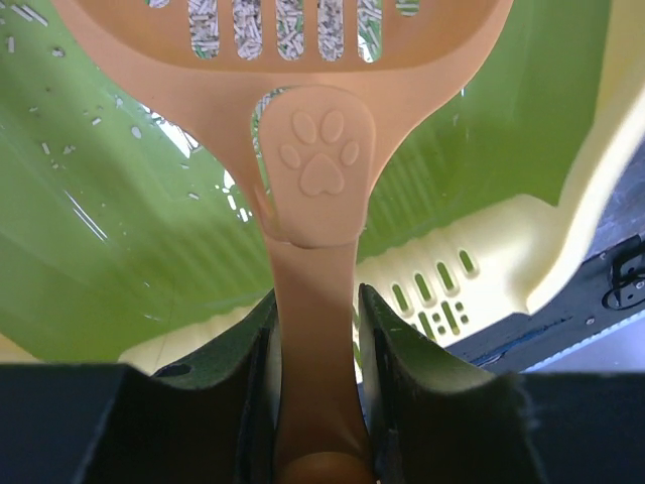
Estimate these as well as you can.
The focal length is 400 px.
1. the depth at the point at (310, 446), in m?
0.104
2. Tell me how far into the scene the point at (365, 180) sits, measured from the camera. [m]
0.088
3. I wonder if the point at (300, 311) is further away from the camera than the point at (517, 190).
no
